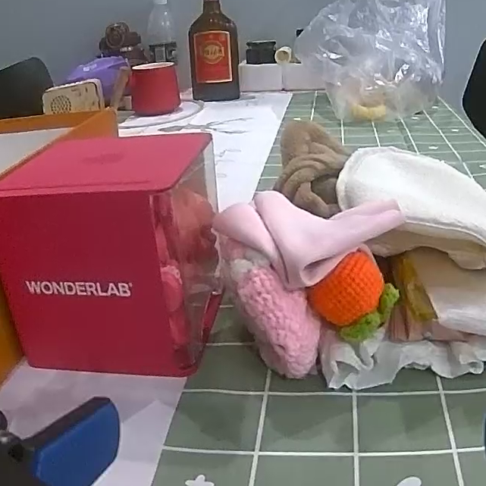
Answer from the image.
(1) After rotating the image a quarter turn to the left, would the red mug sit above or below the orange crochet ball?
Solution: below
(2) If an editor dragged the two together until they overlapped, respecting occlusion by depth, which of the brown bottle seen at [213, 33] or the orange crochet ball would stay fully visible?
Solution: the orange crochet ball
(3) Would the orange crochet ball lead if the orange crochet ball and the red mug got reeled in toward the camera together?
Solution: yes
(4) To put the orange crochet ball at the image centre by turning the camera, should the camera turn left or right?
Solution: right
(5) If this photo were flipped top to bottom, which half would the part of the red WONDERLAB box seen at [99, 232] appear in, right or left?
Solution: left
